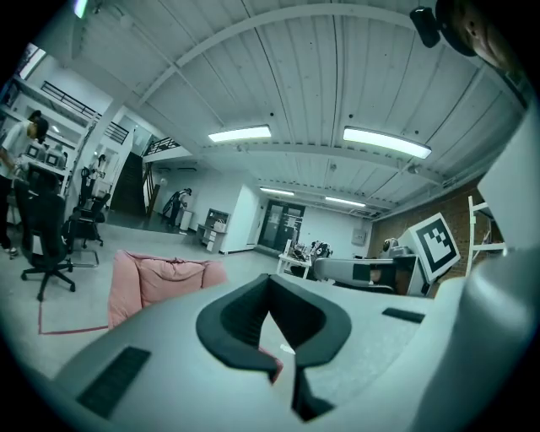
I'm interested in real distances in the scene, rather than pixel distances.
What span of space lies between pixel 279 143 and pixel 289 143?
0.713 ft

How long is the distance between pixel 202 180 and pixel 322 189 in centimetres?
424.9

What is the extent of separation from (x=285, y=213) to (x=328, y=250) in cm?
299.9

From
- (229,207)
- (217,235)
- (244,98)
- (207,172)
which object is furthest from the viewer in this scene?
(207,172)

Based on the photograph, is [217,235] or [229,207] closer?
[217,235]

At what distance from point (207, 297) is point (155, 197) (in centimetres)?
540.5

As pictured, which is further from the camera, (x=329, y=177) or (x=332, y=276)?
(x=329, y=177)

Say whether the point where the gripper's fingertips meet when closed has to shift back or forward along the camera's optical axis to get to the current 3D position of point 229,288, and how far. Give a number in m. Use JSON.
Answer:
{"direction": "back", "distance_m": 0.030}

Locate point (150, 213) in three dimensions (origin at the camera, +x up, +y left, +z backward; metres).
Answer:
(0.003, 4.148, -3.575)

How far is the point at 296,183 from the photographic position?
4132 millimetres

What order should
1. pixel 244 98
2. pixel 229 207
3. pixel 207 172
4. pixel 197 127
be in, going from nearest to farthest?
pixel 244 98
pixel 197 127
pixel 229 207
pixel 207 172

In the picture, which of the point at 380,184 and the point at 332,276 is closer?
the point at 332,276

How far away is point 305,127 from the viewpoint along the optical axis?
1812mm

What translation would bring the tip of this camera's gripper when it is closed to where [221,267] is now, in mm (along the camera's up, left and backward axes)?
(-305, 314, -670)

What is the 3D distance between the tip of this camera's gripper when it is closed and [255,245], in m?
5.579

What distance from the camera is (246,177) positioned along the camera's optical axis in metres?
4.115

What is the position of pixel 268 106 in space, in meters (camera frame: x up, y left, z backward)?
(1.590, -0.016, -1.573)

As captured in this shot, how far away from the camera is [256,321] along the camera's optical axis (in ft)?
0.270

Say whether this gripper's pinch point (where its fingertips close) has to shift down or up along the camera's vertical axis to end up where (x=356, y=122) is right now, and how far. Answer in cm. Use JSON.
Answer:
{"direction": "up", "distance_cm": 134.5}

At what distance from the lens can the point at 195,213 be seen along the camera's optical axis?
13.696 ft

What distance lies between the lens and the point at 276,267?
404.0cm

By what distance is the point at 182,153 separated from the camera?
11.348ft

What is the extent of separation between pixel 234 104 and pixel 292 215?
433.4 cm

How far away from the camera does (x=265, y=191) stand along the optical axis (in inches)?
201.75

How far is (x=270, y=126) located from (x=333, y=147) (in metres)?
1.203

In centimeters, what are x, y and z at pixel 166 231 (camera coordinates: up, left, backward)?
(-51.9, 282.8, -300.2)

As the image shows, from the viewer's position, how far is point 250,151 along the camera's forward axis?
8.607ft
